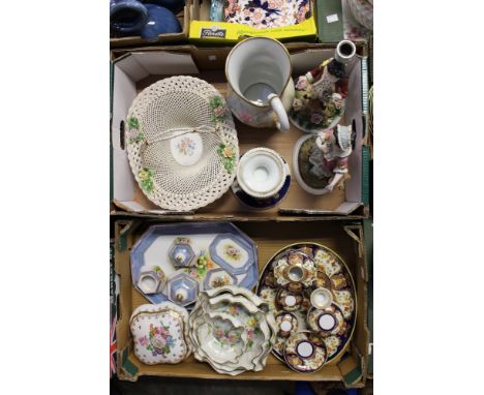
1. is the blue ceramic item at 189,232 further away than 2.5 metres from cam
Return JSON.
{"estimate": false}
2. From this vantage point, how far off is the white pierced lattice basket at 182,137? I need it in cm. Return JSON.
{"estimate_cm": 124}
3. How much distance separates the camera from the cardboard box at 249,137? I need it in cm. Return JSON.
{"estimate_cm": 126}
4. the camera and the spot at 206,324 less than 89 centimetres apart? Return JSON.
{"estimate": false}
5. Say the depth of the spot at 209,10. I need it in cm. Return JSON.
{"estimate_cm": 126}
